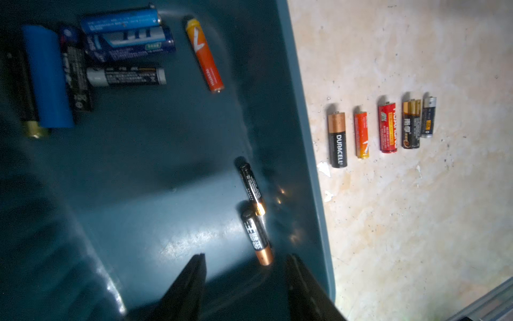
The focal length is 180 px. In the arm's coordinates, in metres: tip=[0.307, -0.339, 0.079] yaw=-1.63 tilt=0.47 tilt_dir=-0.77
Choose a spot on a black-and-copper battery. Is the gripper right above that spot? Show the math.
Black-and-copper battery: at (253, 226)
Spot straight below the gripper: (227, 216)
Gap right in the image: about 0.020 m
Gap up in the image: about -0.008 m
Image right, in the arm's axes = (cos(yaw), sin(yaw)) = (cos(-1.63), sin(-1.63)) = (-0.059, -0.998)
Image up, in the arm's axes = (-sin(yaw), cos(yaw)) = (0.998, -0.059)
Move = gap right * image right + gap up * image up = 0.020 * (-0.059, -0.998) + (-0.008) * (0.998, -0.059) = (-0.009, -0.019) m
New position = tip + move = (0.307, -0.339) + (-0.009, -0.019) = (0.298, -0.358) m
Distance to move = sqrt((-0.009)^2 + (-0.019)^2) = 0.021 m
Lined up (within 0.02 m)? 0.021 >= 0.02, so no
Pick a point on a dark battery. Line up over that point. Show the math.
Dark battery: at (244, 168)
Spot straight below the gripper: (227, 216)
Gap right in the image: about 0.014 m
Gap up in the image: about 0.038 m
Image right, in the arm's axes = (cos(yaw), sin(yaw)) = (cos(-1.63), sin(-1.63)) = (-0.059, -0.998)
Image up, in the arm's axes = (-sin(yaw), cos(yaw)) = (0.998, -0.059)
Move = gap right * image right + gap up * image up = 0.014 * (-0.059, -0.998) + 0.038 * (0.998, -0.059) = (0.037, -0.016) m
New position = tip + move = (0.307, -0.339) + (0.037, -0.016) = (0.344, -0.355) m
Distance to move = sqrt(0.037^2 + (-0.016)^2) = 0.040 m
Already lined up (within 0.02 m)? 0.040 >= 0.02, so no
